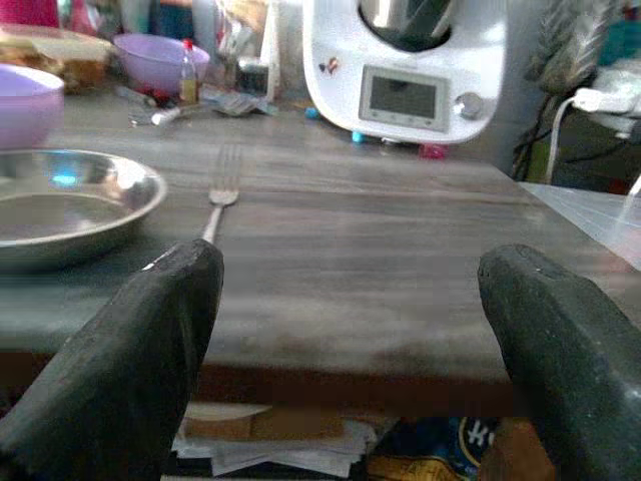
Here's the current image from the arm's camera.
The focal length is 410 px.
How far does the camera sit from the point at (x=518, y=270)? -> ~0.084 meters.
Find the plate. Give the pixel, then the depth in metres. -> (x=70, y=205), 0.260 meters
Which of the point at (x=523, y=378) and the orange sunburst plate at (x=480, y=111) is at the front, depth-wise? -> I can't answer that: there isn't an orange sunburst plate in the photo.
